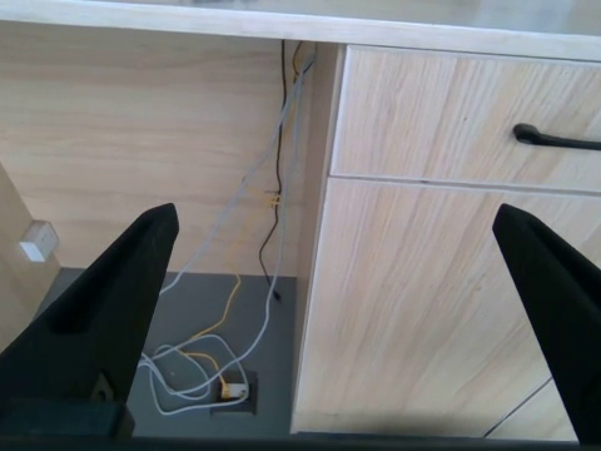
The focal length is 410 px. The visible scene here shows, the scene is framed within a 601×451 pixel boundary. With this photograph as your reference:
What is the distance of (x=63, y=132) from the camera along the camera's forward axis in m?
0.957

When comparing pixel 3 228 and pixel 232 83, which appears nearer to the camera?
pixel 232 83

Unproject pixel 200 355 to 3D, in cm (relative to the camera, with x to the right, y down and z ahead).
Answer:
(-26.1, 34.9, 111.4)

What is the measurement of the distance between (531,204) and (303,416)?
0.647m

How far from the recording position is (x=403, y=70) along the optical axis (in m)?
0.299

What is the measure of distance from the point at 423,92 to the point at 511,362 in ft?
1.683

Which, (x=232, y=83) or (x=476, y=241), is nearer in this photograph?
(x=476, y=241)

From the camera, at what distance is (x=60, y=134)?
0.963 m

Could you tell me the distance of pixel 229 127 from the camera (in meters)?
0.926

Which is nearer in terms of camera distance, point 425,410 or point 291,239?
point 425,410

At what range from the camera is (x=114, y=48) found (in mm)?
816

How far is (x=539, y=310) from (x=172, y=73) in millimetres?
866

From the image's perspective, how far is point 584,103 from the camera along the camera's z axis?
30.9 cm

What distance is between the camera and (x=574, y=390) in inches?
3.57

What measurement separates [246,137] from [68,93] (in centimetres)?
37.5

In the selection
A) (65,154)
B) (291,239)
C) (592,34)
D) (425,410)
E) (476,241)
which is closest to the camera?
(592,34)

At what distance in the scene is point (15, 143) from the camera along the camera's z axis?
3.227ft

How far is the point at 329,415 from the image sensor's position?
834mm

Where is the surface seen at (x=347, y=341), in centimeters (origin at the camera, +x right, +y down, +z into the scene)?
(6.9, 16.8, 59.5)

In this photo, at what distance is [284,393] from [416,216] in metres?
0.814

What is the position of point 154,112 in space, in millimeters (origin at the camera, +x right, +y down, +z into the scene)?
(-309, -240, 910)

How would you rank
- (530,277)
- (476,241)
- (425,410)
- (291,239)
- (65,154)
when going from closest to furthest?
(530,277)
(476,241)
(425,410)
(65,154)
(291,239)

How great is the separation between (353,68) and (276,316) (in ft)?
3.220
